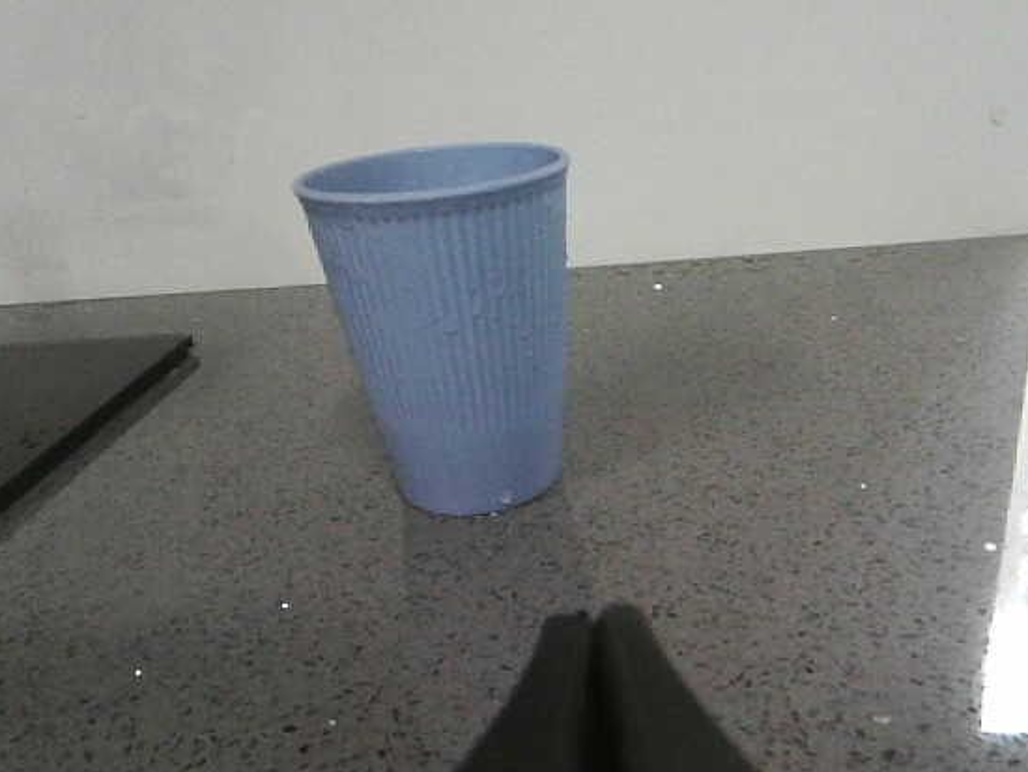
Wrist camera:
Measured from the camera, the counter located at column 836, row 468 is 314 millimeters away.
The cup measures 67 millimeters across.
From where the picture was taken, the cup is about 262 millimeters away.
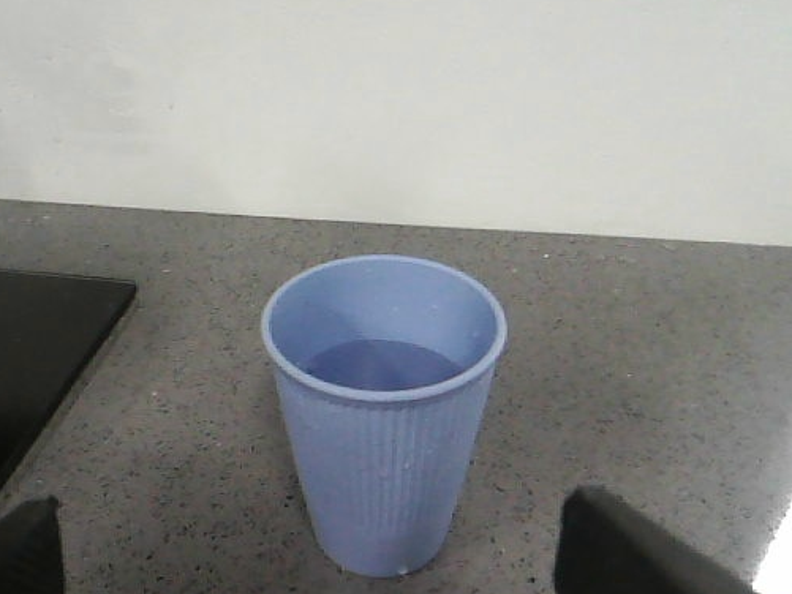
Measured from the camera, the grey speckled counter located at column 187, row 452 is 369 millimeters away.
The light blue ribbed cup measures 72 millimeters across.
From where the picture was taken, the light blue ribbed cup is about 234 millimeters away.
